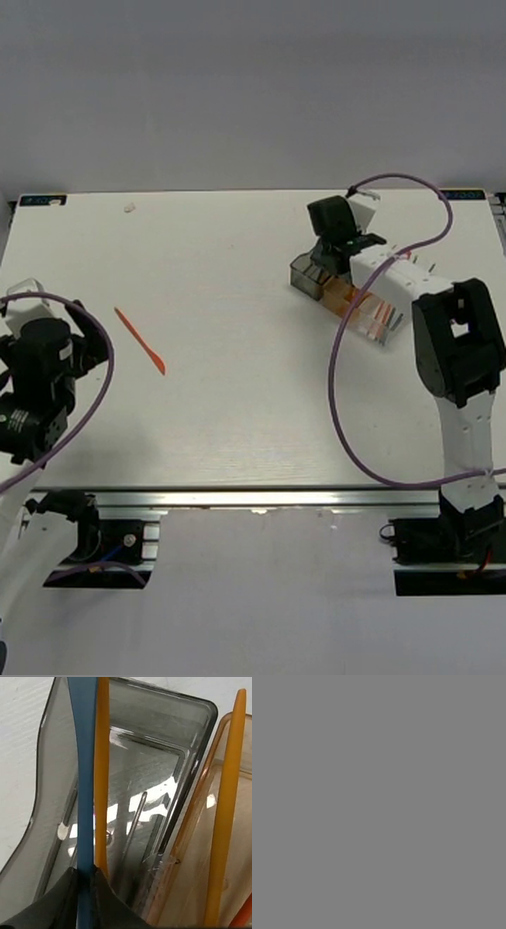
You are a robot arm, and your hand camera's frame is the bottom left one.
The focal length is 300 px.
**Which of these is nearer to the robot's fingertips: the smoky grey container at (x=159, y=738) or the blue utensil at (x=83, y=768)?**
blue utensil

